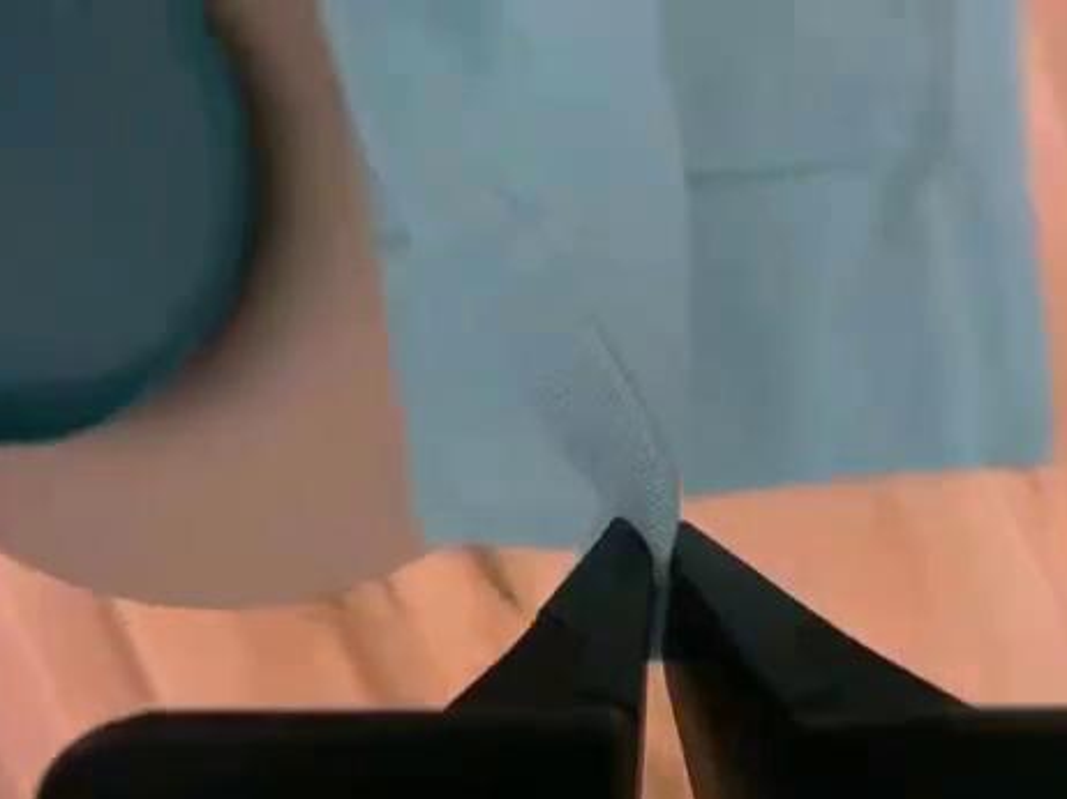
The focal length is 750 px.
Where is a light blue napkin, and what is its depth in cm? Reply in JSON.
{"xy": [703, 197], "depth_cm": 25.6}
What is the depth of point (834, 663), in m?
0.063
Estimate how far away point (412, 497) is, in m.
0.288
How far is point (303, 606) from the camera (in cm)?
30.0
